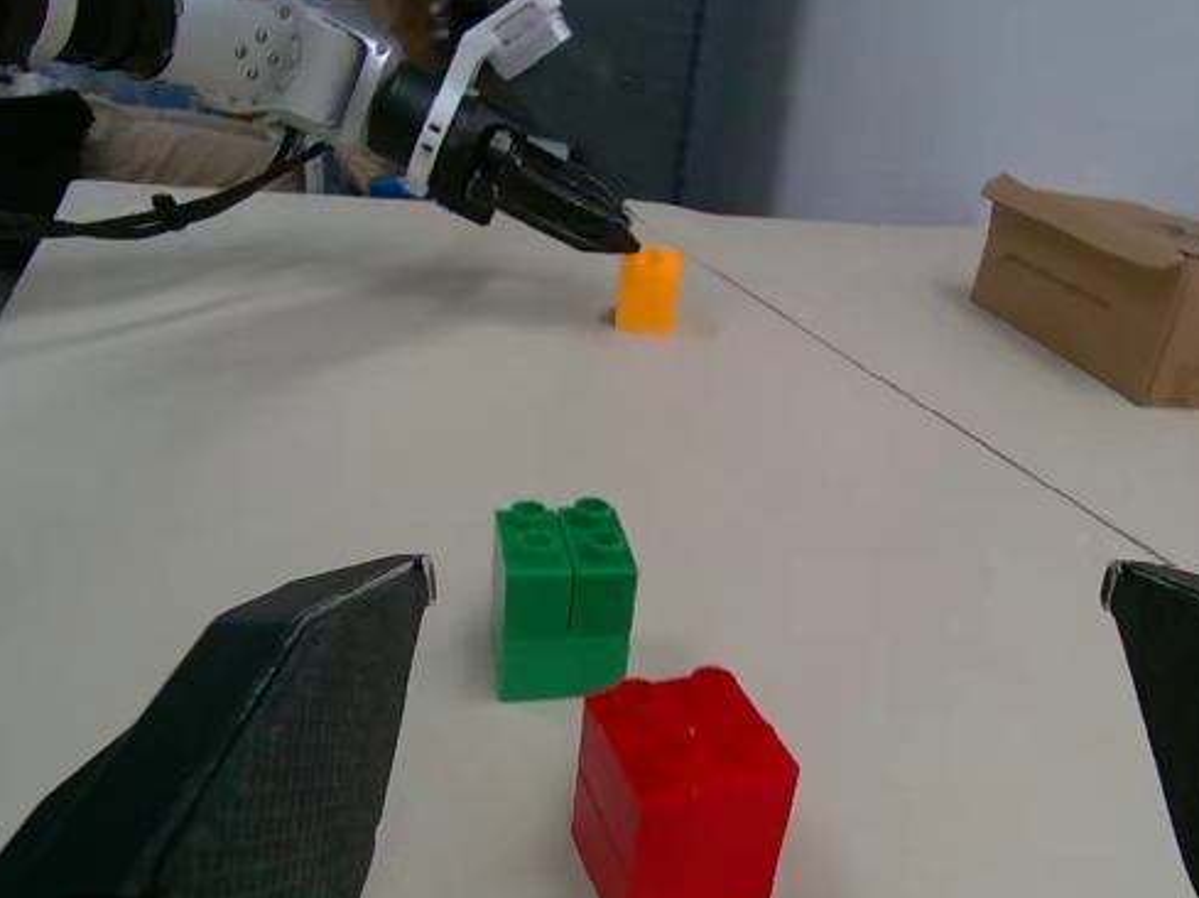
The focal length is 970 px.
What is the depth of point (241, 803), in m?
0.061
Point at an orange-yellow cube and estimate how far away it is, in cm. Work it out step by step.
Pixel: (653, 290)
Edge pixels: (643, 335), (654, 250)
Apparent size = √((654 - 643)² + (335 - 250)²) = 86 px
Actual size ≈ 4.4 cm
Distance = focal length × actual size / apparent size = 970 × 4.4 / 86 = 49.6 cm
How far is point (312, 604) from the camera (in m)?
0.075
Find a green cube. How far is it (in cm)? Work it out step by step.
Pixel: (565, 597)
Edge pixels: (566, 506), (566, 698)
Apparent size = 698 - 506 = 192 px
Actual size ≈ 4.7 cm
Distance = focal length × actual size / apparent size = 970 × 4.7 / 192 = 23.7 cm
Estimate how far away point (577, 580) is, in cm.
22.3
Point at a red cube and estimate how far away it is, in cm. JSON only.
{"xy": [680, 798], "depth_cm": 16.3}
